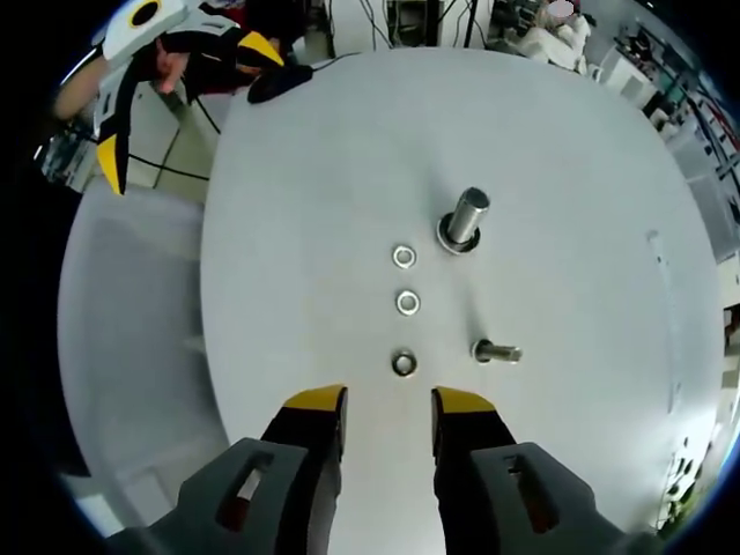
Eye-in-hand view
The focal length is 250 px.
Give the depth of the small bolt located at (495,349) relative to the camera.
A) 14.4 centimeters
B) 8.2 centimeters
A
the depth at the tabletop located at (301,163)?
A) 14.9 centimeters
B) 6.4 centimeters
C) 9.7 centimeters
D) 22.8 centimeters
D
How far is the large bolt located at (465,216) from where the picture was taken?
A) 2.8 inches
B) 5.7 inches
B
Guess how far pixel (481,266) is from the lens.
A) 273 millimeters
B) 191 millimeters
B
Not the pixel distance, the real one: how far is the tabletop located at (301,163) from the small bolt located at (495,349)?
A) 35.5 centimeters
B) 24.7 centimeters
B
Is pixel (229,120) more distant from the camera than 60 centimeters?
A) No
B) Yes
A
